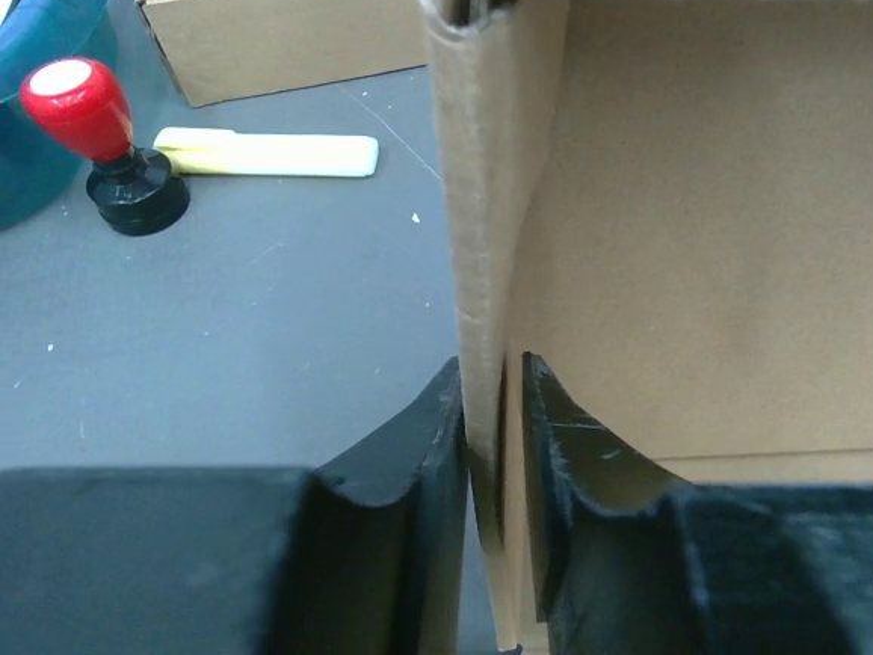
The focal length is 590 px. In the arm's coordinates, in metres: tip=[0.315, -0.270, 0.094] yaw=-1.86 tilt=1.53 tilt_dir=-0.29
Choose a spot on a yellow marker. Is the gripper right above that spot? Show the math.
Yellow marker: pixel (197, 150)
Going straight down, the gripper lands at: (499, 483)
Error right in the image ≈ -0.153 m
Error up in the image ≈ 0.164 m
Image right, in the arm's axes = (cos(yaw), sin(yaw)) = (cos(-1.86), sin(-1.86)) = (-0.285, -0.958)
Image up, in the arm's axes = (-sin(yaw), cos(yaw)) = (0.958, -0.285)
Move = error right * image right + error up * image up = -0.153 * (-0.285, -0.958) + 0.164 * (0.958, -0.285) = (0.201, 0.100) m
Goal = tip + move = (0.315, -0.270) + (0.201, 0.100) = (0.516, -0.170) m
Distance to move = sqrt(0.201^2 + 0.100^2) = 0.225 m
Lined up (within 0.02 m)? 0.225 >= 0.02, so no
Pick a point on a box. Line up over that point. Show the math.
Box: pixel (703, 142)
Going straight down, the gripper lands at: (499, 483)
Error right in the image ≈ 0.053 m
Error up in the image ≈ 0.044 m
Image right, in the arm's axes = (cos(yaw), sin(yaw)) = (cos(-1.86), sin(-1.86)) = (-0.285, -0.958)
Image up, in the arm's axes = (-sin(yaw), cos(yaw)) = (0.958, -0.285)
Move = error right * image right + error up * image up = 0.053 * (-0.285, -0.958) + 0.044 * (0.958, -0.285) = (0.027, -0.063) m
Goal = tip + move = (0.315, -0.270) + (0.027, -0.063) = (0.342, -0.333) m
Distance to move = sqrt(0.027^2 + (-0.063)^2) = 0.069 m
Lined up to begin with (within 0.02 m)? 0.069 >= 0.02, so no
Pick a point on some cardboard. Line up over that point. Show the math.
Cardboard: pixel (274, 35)
Going straight down, the gripper lands at: (499, 483)
Error right in the image ≈ -0.123 m
Error up in the image ≈ 0.234 m
Image right, in the arm's axes = (cos(yaw), sin(yaw)) = (cos(-1.86), sin(-1.86)) = (-0.285, -0.958)
Image up, in the arm's axes = (-sin(yaw), cos(yaw)) = (0.958, -0.285)
Move = error right * image right + error up * image up = -0.123 * (-0.285, -0.958) + 0.234 * (0.958, -0.285) = (0.259, 0.051) m
Goal = tip + move = (0.315, -0.270) + (0.259, 0.051) = (0.574, -0.219) m
Distance to move = sqrt(0.259^2 + 0.051^2) = 0.264 m
Lined up to begin with (within 0.02 m)? 0.264 >= 0.02, so no
